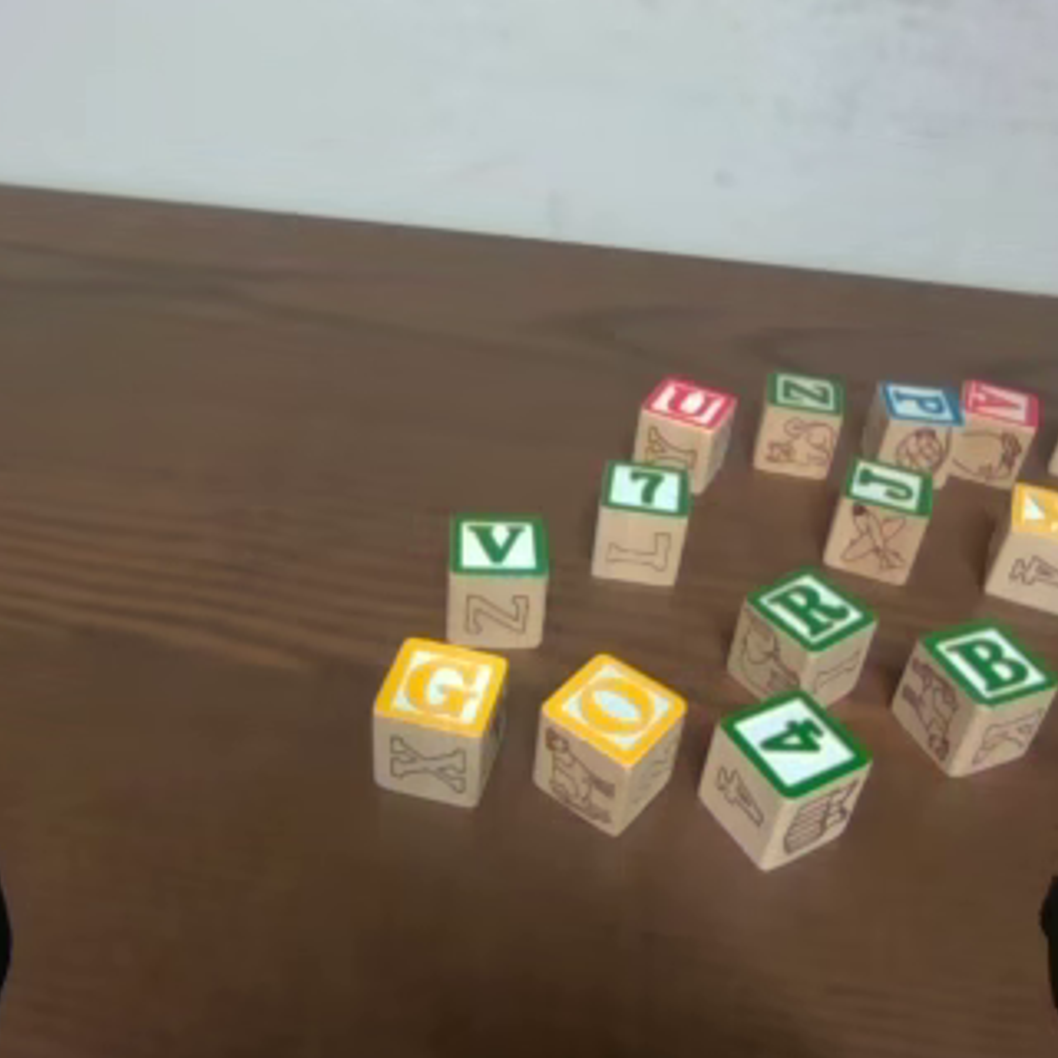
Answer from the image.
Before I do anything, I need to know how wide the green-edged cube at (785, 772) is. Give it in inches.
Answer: Something like 1.7 inches.
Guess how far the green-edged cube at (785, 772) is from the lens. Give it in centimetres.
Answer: I'd say 27.2 centimetres.
